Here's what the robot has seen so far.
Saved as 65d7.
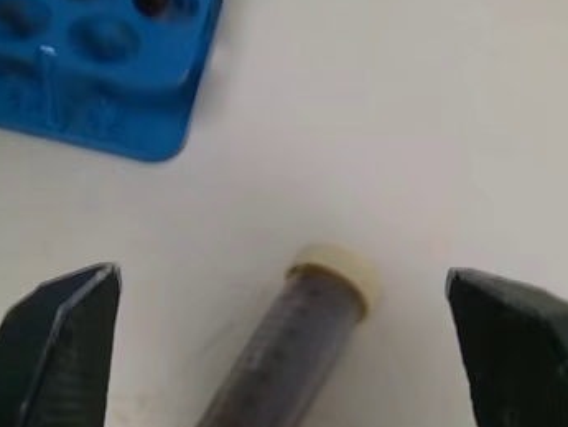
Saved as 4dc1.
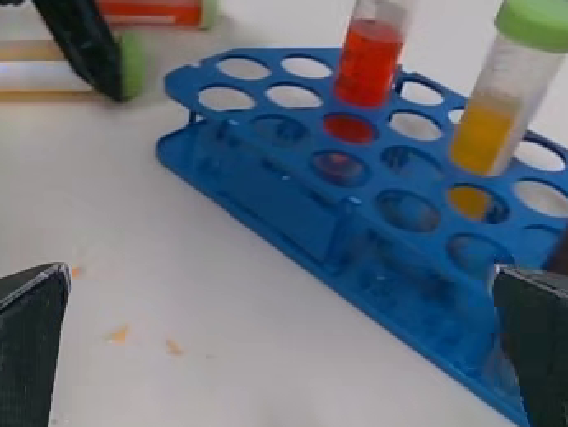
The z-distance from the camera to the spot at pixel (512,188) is 12.1 inches.
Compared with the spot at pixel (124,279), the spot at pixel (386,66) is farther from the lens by 2.4 inches.
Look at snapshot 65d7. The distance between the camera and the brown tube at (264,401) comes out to 7.7 inches.
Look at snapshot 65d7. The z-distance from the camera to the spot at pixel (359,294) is 9.1 inches.
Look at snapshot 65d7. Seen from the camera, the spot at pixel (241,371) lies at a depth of 8.1 inches.
